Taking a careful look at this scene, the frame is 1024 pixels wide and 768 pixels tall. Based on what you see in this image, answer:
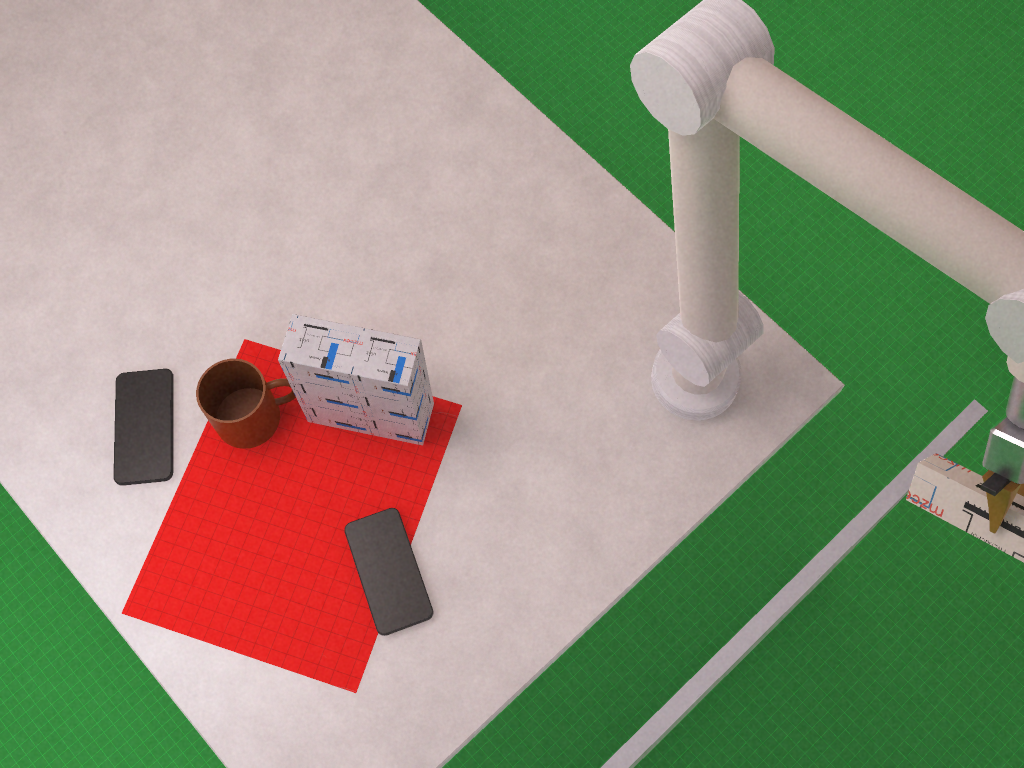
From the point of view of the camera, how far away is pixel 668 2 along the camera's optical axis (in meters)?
2.679

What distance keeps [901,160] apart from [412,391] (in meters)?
0.628

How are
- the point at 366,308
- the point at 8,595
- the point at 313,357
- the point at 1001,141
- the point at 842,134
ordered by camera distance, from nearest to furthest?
1. the point at 842,134
2. the point at 313,357
3. the point at 366,308
4. the point at 8,595
5. the point at 1001,141

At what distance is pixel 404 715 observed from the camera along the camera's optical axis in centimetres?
147.8

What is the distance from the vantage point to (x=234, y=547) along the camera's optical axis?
1558mm

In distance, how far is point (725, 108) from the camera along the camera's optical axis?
3.573ft

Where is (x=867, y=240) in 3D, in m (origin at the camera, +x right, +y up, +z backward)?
(0.714, 0.288, -2.451)

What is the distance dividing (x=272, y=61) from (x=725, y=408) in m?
0.858

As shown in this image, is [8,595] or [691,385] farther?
[8,595]

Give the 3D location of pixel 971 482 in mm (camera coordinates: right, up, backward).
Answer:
(471, -101, -1251)

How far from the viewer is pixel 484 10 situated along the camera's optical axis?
2.678 meters

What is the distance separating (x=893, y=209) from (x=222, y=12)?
1.197 metres

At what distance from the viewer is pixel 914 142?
2.536 metres

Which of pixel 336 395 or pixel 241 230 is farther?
pixel 241 230

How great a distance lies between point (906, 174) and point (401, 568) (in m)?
0.792

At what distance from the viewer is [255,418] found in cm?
153.7

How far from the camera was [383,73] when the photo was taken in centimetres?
183.0
